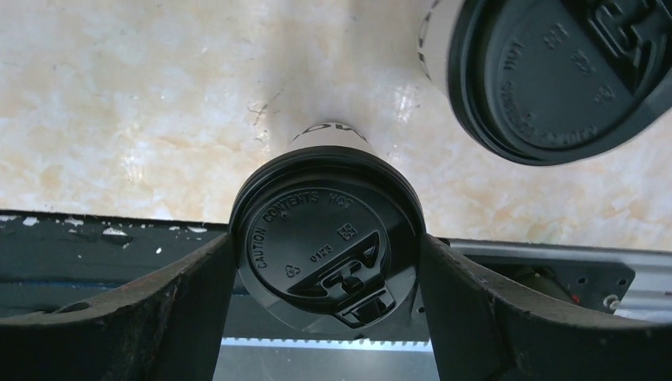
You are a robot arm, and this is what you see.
In 3D, how far are the fingertips from the lidded cup at x=321, y=226? 0.017 metres
